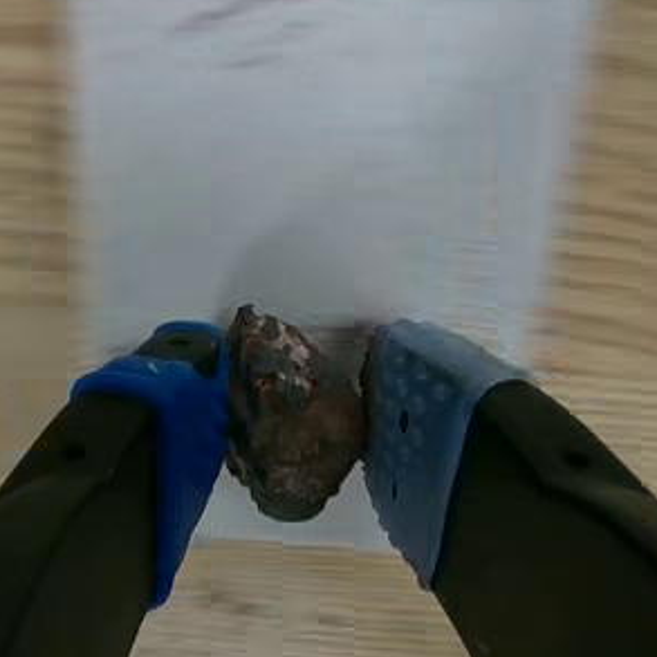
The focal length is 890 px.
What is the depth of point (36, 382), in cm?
14.0
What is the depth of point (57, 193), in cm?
12.5
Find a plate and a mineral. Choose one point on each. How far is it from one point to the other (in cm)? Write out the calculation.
Plate: at (335, 142), depth ≈ 11.3 cm
Mineral: at (285, 424), depth ≈ 13.1 cm
Offset across the image ≈ 3.8 cm
Depth offset = 13.1 − 11.3 = 1.8 cm
Distance = √(offset across the image² + depth offset²) = √(3.8² + 1.8²) = 4.2 cm
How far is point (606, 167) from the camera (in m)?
0.11
